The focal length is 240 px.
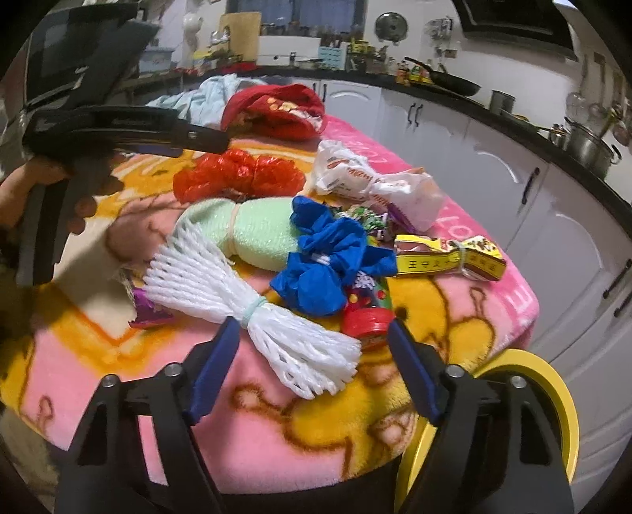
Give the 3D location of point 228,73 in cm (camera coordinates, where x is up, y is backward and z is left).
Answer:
(108.3, -103.7, 49.7)

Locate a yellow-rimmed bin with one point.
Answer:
(567,422)

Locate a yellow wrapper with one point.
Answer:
(450, 257)

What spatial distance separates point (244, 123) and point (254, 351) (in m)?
0.48

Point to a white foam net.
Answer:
[277, 328]

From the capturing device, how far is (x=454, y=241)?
0.21 metres

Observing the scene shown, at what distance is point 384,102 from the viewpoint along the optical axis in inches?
50.04

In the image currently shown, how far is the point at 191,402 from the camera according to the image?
2.41 inches

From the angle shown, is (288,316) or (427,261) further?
(427,261)

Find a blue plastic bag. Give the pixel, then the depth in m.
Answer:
(328, 265), 0.157 m

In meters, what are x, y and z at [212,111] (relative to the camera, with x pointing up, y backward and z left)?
(0.322, -0.422, 0.220)

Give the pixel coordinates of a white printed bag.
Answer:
(375,182)

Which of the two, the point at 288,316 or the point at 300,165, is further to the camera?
the point at 300,165

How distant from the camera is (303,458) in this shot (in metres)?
0.10

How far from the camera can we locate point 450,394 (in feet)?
0.21

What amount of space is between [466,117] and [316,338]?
101.0 cm

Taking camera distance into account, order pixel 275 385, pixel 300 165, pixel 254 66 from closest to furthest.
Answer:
pixel 275 385, pixel 300 165, pixel 254 66

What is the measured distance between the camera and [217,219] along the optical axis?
18.0 centimetres

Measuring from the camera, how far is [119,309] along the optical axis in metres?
0.14

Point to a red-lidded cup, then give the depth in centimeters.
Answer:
(367, 322), 13.6 centimeters

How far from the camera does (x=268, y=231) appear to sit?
0.583 ft

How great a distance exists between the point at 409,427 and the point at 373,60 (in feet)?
7.14

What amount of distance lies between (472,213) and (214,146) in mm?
908
